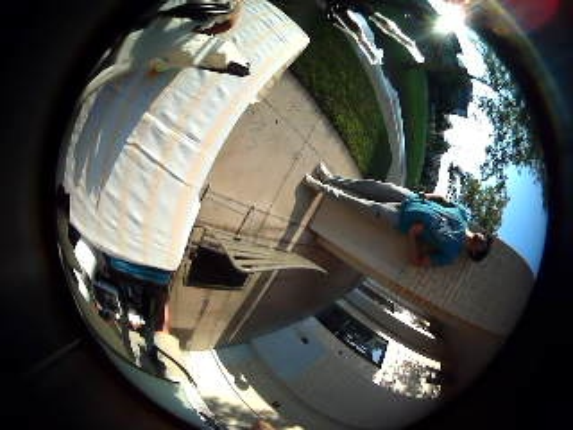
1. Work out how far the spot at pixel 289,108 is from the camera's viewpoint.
Roughly 1065 millimeters
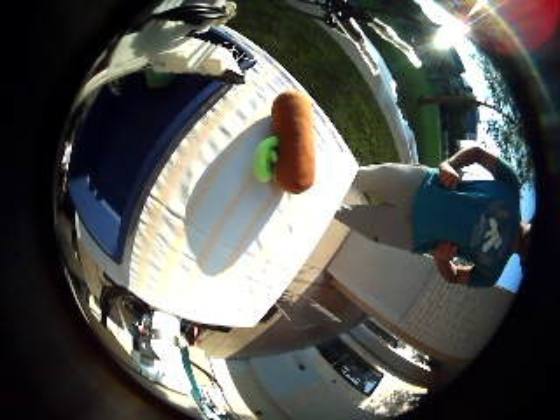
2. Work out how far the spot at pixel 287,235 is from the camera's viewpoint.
Roughly 342 millimeters
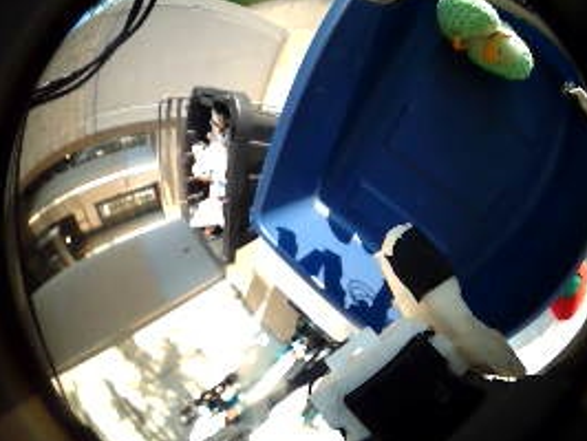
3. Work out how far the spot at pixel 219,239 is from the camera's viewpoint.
Roughly 643 millimeters
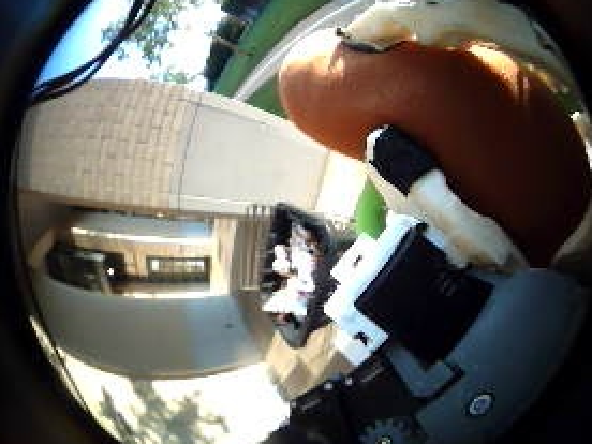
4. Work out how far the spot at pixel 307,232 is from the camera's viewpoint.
Roughly 585 millimeters
